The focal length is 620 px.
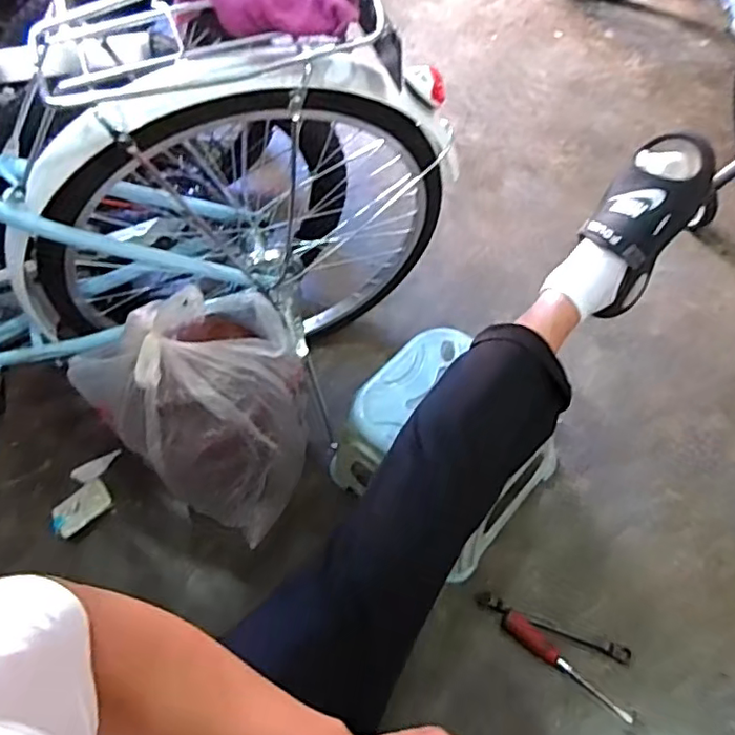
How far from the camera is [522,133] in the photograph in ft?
4.714

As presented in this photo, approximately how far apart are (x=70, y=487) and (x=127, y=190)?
555 millimetres

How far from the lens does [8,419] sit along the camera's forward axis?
1116 mm

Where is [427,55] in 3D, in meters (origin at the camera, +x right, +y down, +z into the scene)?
(0.156, -0.809, 1.611)

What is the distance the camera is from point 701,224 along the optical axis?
1206 mm

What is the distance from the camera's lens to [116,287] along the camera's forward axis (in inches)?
37.14

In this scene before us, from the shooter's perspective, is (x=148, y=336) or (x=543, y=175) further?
(x=543, y=175)

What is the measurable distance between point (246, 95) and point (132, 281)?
42.6cm

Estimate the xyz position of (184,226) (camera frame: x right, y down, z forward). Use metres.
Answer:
(-0.265, -0.204, 0.898)

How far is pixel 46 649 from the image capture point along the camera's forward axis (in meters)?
0.226

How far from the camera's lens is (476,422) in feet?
2.368

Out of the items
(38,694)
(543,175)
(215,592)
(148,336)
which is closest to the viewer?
(38,694)

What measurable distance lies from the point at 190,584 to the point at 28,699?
2.505 feet

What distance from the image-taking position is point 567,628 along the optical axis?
0.874 meters

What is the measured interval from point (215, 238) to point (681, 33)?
1.383 meters

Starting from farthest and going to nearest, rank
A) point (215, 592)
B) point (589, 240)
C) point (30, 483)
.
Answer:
point (30, 483) → point (215, 592) → point (589, 240)

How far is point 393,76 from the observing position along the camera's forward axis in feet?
2.212

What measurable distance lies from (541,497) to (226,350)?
546 millimetres

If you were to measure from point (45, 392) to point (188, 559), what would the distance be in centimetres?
43.8

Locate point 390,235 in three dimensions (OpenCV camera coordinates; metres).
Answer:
(0.036, -0.213, 1.003)

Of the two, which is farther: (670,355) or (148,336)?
(670,355)

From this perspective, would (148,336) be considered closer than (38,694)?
No

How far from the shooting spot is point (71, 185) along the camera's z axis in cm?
67.5
